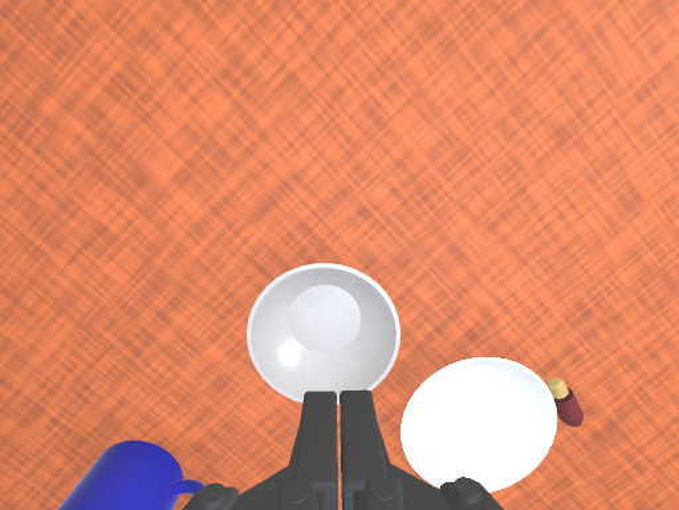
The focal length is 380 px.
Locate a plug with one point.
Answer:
[565, 403]

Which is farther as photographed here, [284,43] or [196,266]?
[196,266]

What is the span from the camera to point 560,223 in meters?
0.289

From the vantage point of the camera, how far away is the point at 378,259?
11.49 inches

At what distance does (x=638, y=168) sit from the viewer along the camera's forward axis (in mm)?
281

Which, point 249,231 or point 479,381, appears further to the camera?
point 479,381

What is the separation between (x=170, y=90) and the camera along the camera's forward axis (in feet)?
0.858

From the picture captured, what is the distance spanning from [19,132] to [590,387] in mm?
482

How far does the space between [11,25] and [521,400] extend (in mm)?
459

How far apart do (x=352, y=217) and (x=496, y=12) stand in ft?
0.550

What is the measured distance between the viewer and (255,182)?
27.7 centimetres

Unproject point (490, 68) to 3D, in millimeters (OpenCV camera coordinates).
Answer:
(104, -129, 263)

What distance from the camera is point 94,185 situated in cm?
27.5

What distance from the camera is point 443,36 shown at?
0.258 meters

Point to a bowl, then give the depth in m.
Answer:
(322, 331), 0.300 m

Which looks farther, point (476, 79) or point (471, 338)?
point (471, 338)

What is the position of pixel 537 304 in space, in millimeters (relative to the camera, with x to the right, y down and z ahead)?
(158, 40, 303)

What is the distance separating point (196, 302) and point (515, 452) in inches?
11.33

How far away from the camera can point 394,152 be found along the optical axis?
27.4 centimetres
